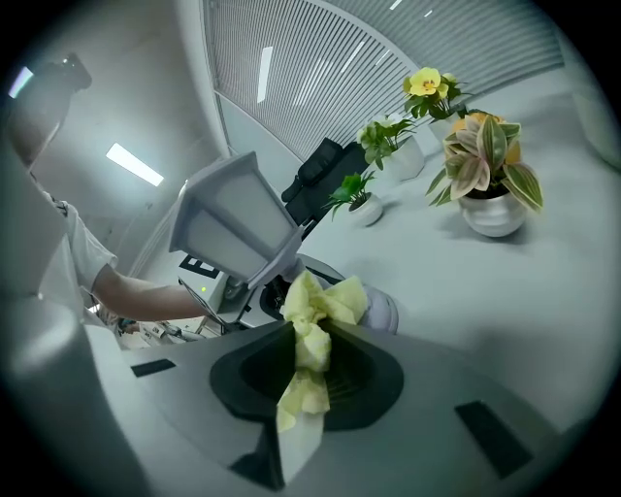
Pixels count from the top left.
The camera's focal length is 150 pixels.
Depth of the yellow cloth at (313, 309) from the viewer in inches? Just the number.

4.1

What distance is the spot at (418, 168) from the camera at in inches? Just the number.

9.2

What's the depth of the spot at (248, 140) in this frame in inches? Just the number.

59.9

